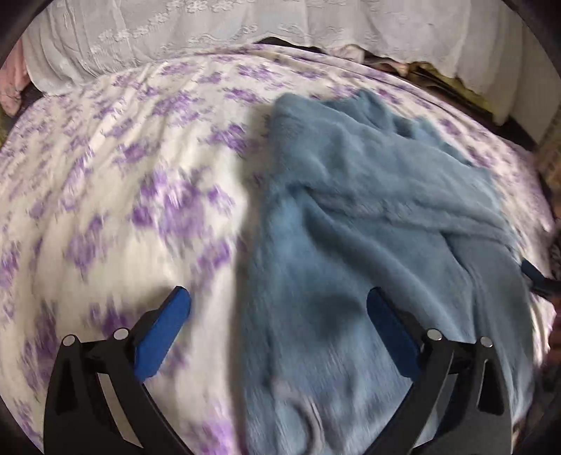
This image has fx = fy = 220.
How far does the camera sit from the point at column 181, row 165? Answer in centimetres. Just the number.
Answer: 15.9
Determine the distance from the point at column 332, row 315 to the point at column 306, row 91. Answer in centimetres. Just the number.
Answer: 32.3
what is distance between the point at column 308, row 281 and the point at column 301, row 297
Answer in centimetres. Just the number.
Answer: 1.1
Give an estimate of the distance between the point at column 151, row 339 and the point at column 201, row 221. Answer in centimetres. Just the number.
Answer: 8.4
Please report the distance between the lens and the point at column 332, row 315. Answer in centimetres. Just the number.
Answer: 11.0
Find the distance between the point at column 306, row 91 and the camera. Answer in centimetres. Just the number.
Answer: 28.9
Guess how far the point at column 308, row 281 is from the lens. Answer in centimetres. Just the number.
Answer: 12.2
